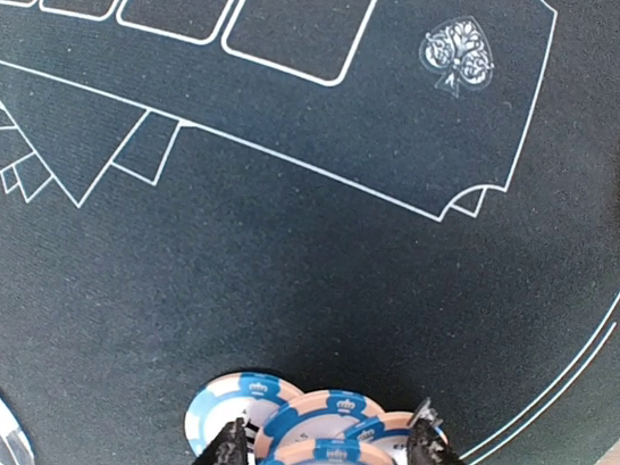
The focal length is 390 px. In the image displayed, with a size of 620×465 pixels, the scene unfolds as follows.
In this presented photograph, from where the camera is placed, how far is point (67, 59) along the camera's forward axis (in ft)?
0.298

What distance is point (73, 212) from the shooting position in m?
0.096

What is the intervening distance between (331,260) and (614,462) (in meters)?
0.143

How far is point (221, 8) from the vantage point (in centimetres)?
8.8

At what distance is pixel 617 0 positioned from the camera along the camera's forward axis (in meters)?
0.082

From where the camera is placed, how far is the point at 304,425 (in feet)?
0.287

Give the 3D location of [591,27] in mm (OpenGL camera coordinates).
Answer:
(85, 63, -84)

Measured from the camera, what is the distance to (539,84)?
87mm

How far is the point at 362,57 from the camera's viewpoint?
89 millimetres

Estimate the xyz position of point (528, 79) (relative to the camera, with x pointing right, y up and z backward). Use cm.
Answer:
(5.9, 4.2, -8.7)

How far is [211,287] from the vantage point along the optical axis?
9.6 cm

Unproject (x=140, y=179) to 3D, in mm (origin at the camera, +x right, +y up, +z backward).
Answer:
(-44, 14, -94)

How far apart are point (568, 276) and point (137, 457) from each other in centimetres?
14.4

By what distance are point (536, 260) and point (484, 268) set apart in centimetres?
1.6

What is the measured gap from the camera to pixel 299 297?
95 mm

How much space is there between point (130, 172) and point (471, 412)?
11.6 cm

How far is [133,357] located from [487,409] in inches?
4.09

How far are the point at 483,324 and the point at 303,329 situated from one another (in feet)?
0.157
